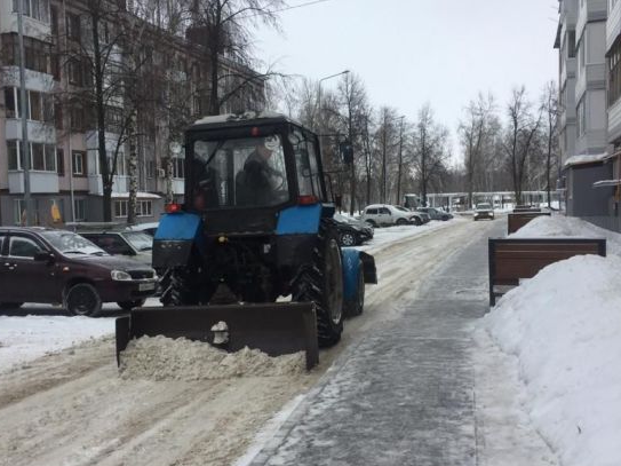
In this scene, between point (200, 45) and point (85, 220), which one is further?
point (85, 220)

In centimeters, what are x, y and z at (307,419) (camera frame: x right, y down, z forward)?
(-3, 149, 551)

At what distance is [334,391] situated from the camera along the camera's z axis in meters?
6.32

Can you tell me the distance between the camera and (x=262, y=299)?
27.8 feet

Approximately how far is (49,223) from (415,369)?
3112cm

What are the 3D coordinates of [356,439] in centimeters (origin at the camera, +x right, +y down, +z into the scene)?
(33, 150, 504)

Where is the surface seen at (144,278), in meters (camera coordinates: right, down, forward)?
(-2.87, 0.79, 11.97)

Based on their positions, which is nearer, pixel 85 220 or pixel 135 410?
pixel 135 410

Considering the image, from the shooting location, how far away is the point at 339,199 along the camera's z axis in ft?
32.7

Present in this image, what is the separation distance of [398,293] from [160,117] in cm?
1392

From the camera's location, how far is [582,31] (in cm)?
3225

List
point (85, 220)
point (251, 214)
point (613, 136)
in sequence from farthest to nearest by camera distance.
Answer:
1. point (85, 220)
2. point (613, 136)
3. point (251, 214)

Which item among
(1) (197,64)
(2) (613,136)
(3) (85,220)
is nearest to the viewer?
(2) (613,136)

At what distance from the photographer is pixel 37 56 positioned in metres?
33.5

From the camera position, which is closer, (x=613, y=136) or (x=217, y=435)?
(x=217, y=435)

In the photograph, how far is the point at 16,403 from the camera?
6.27m

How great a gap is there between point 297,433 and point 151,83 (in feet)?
66.3

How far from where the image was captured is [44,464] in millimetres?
4733

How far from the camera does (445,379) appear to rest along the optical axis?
6681 millimetres

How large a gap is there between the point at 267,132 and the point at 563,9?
40457 mm

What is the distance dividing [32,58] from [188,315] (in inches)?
1245

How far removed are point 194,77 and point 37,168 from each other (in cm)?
1359

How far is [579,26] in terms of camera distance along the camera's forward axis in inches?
1349
